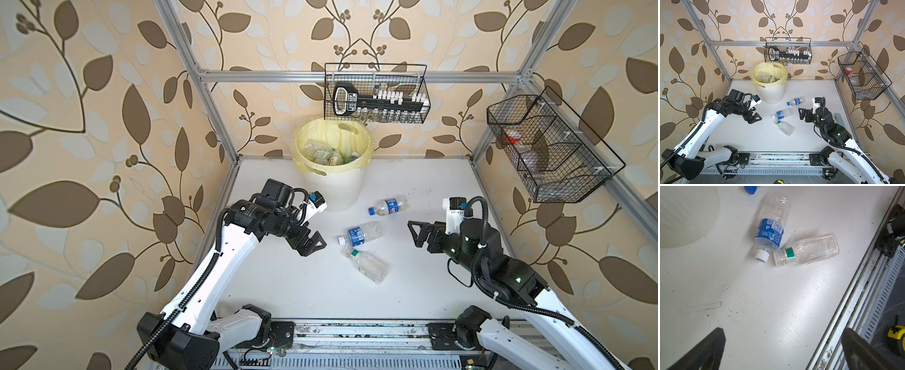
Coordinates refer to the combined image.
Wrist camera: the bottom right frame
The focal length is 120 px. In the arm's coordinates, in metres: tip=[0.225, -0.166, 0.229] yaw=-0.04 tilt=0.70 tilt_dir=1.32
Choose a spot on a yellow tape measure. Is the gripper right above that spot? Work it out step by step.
Yellow tape measure: pixel (900, 341)
Going straight down, the gripper lands at: (767, 307)
Offset right in the picture ≈ 0.356 m
Offset up in the picture ≈ -0.086 m
Picture right, in the arm's axes = (cos(yaw), sin(yaw)) = (cos(-0.04), sin(-0.04)) = (0.999, -0.040)
Picture up, in the arm's axes = (-sin(yaw), cos(yaw)) = (0.040, 0.999)
Move = offset right × picture right + offset up × picture up = 0.356 × (0.999, -0.040) + (-0.086) × (0.040, 0.999) = (0.352, -0.100) m
New position = tip + move = (0.225, -0.166) + (0.352, -0.100) = (0.577, -0.266) m
Length of the move = √(0.352² + (-0.100)²) = 0.366 m
Lined up (within 0.02 m)? 0.366 ≥ 0.02, so no
